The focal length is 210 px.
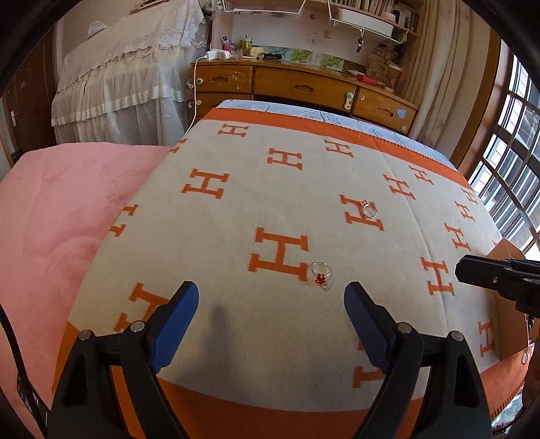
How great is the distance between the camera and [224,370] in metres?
0.107

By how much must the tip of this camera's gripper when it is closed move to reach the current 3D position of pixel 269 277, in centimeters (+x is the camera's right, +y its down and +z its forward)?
(0.0, 0.2, 2.2)

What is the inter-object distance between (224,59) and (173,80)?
0.975 ft

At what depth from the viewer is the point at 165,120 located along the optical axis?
919 millimetres

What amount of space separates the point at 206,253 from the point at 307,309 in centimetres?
8.9

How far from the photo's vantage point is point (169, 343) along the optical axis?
7.2 cm

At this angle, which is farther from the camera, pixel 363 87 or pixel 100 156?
pixel 363 87

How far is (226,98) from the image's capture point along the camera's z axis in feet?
2.937

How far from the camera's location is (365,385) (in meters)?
0.101

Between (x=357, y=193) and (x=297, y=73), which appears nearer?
(x=357, y=193)

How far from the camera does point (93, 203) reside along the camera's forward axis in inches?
13.69

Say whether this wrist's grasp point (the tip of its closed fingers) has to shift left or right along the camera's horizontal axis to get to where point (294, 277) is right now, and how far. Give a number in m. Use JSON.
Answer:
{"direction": "right", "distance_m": 0.020}

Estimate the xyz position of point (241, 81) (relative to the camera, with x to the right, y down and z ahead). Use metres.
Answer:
(-0.133, -0.720, 0.818)

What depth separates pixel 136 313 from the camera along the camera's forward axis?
0.121 meters

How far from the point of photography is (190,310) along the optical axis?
10.1 cm

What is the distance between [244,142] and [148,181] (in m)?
0.147

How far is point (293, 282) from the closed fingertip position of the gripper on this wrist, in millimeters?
29

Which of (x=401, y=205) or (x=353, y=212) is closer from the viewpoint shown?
(x=353, y=212)

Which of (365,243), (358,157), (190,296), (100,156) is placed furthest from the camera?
(100,156)

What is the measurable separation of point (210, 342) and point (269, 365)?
41 millimetres

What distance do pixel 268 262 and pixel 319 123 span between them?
1.110ft

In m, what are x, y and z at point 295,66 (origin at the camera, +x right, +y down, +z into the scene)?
(0.122, -0.743, 0.730)

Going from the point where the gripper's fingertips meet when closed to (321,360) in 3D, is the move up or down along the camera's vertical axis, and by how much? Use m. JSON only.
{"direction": "down", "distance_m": 0.052}

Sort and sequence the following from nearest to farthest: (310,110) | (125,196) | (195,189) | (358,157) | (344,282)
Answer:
(344,282), (195,189), (358,157), (125,196), (310,110)

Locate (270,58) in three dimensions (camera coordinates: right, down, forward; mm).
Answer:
(11, -1077, 984)

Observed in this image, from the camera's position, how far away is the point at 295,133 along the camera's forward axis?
0.322 meters

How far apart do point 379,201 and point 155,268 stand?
0.249 m
